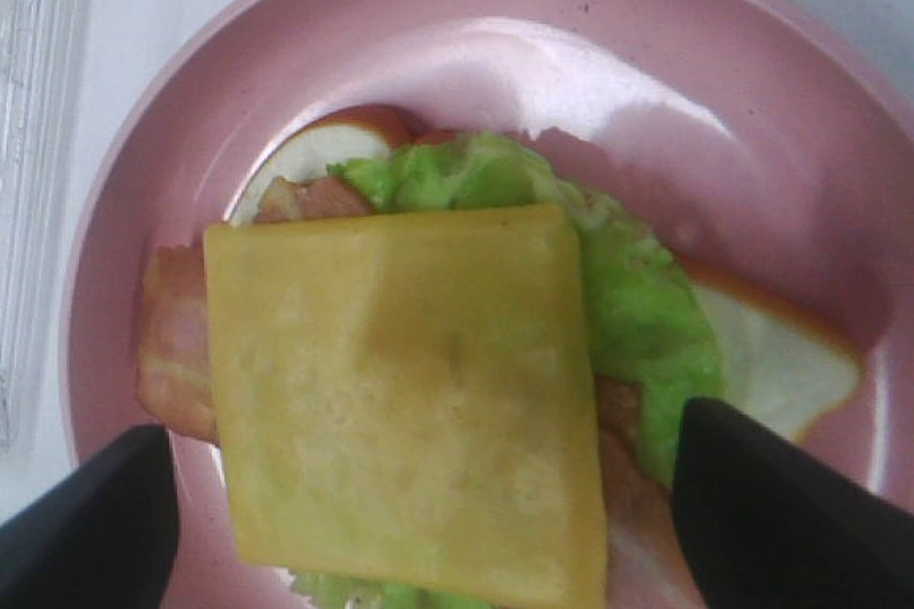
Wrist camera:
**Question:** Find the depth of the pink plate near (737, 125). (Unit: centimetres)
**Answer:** approximately 15.5 centimetres

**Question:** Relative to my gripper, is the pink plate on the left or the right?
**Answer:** right

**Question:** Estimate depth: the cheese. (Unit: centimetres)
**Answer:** approximately 16.3 centimetres

